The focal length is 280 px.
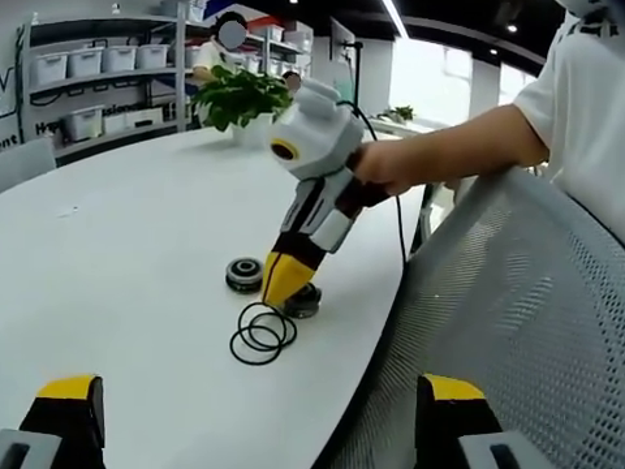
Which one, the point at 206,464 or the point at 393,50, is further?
the point at 393,50

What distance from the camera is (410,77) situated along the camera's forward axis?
4732mm

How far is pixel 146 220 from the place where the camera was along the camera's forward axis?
38.8 centimetres

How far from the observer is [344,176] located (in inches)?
8.89

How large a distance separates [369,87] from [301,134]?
589.3cm

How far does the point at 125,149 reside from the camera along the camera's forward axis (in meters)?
0.923

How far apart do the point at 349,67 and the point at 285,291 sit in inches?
93.21

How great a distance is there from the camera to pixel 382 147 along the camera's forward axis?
0.249m

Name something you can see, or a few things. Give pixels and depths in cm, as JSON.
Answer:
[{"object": "potted plant", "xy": [242, 94], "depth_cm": 80.5}]

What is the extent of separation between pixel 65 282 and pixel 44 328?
0.271ft

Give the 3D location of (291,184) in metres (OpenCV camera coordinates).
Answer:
(-0.045, -0.109, 0.590)

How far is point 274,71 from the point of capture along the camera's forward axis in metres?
3.484

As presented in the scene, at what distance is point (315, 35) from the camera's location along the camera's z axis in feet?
15.853

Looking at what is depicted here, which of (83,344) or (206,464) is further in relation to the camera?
(83,344)

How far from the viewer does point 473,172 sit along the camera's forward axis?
280 millimetres

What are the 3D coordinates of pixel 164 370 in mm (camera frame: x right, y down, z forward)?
(-115, 108, 177)

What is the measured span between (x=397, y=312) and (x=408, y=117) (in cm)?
459.7

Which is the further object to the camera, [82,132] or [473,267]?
[82,132]
